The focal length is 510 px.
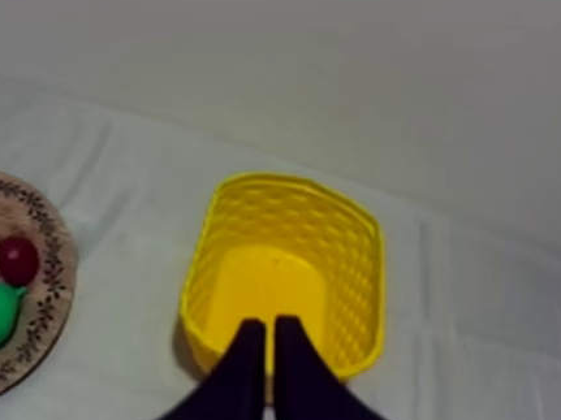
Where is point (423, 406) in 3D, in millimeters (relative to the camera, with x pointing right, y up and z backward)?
(155, -213, -505)

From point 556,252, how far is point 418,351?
359 millimetres

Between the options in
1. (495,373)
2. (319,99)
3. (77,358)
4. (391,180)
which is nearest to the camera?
(77,358)

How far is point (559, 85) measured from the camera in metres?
0.564

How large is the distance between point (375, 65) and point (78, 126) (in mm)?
394

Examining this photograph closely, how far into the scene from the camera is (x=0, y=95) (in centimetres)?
63.7

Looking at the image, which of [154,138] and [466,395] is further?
[154,138]

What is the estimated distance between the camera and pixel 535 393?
548 millimetres

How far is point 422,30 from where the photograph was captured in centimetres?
55.1

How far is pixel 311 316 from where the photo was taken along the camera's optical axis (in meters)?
0.546

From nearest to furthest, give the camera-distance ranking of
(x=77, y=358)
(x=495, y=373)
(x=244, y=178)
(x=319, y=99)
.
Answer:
(x=77, y=358) < (x=244, y=178) < (x=495, y=373) < (x=319, y=99)

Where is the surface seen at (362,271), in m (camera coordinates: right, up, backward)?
(0.085, -0.064, -0.522)

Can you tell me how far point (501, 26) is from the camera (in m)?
0.529

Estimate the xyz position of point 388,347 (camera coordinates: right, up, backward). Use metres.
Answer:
(0.121, -0.154, -0.544)

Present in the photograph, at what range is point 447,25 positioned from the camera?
54.2cm

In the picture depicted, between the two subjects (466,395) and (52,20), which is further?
(52,20)

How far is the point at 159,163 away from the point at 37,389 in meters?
0.327

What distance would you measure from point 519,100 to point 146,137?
493 mm

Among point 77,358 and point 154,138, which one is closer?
point 77,358

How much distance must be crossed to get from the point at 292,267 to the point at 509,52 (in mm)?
371

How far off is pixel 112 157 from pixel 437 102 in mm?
419

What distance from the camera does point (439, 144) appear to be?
65.1 cm

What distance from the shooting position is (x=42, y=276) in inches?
18.76
